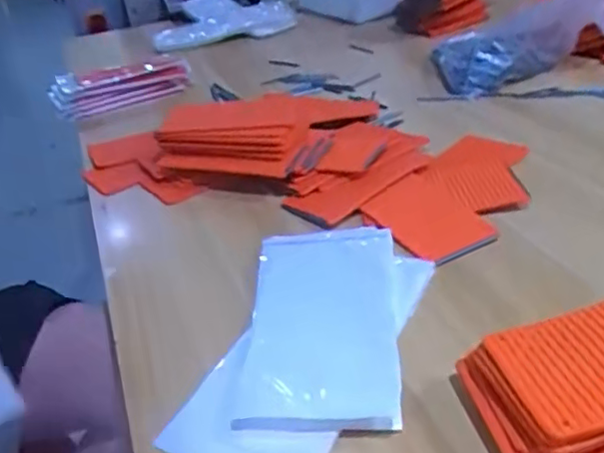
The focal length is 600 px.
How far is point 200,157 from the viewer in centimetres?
77.8

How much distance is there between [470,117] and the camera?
102.7cm

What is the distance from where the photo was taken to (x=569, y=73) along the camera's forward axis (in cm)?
111.4

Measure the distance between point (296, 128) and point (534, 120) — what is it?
48.2 centimetres

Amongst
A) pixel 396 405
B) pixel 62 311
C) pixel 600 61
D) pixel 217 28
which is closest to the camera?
pixel 396 405

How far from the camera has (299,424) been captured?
17.91 inches

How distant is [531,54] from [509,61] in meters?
0.057

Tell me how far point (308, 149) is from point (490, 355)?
0.428 m

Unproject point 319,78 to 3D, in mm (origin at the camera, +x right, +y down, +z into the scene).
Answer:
(35, -289, 1163)

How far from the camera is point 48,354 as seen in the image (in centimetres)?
72.5

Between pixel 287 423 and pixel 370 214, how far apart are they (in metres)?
0.339

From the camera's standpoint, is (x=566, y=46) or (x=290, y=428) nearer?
(x=290, y=428)

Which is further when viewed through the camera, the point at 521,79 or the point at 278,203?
the point at 521,79

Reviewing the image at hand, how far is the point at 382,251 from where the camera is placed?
61.6 centimetres

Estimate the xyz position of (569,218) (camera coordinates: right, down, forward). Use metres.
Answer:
(0.431, -0.014, 0.969)

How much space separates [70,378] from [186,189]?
0.277 m

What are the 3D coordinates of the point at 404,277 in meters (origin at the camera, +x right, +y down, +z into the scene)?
(0.101, 0.051, 0.590)

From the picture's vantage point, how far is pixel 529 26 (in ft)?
3.614

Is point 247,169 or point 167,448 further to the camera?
point 247,169

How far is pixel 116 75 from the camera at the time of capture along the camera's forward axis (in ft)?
3.187

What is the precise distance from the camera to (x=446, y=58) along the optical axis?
113.7 cm

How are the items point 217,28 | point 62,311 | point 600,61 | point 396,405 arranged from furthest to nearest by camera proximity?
point 217,28 > point 600,61 > point 62,311 > point 396,405

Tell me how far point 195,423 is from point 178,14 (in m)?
1.164
